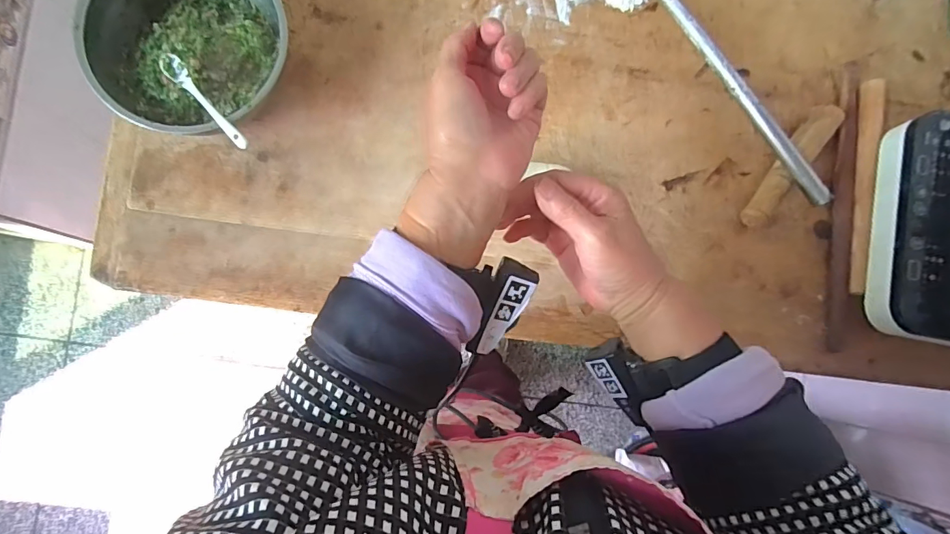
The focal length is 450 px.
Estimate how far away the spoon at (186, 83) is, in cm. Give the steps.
Edges: (160, 55), (247, 143)
Real size across the line of sight ≈ 13.7 cm
Apparent size = √((247 − 160)² + (143 − 55)²) = 124 px
Depth = focal length × real size ÷ apparent size = 450 × 13.7 ÷ 124 = 49.7 cm
